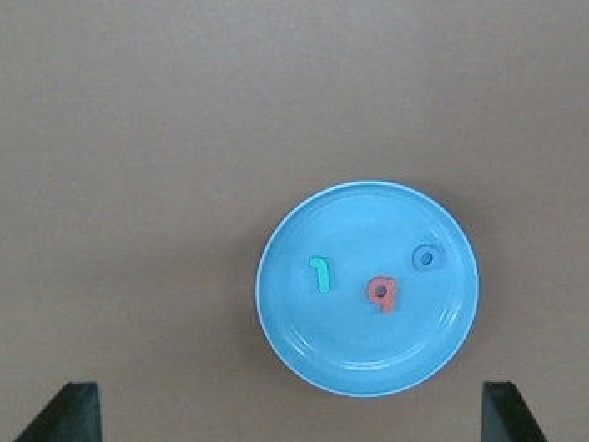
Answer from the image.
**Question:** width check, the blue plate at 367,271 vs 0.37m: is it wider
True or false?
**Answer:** False.

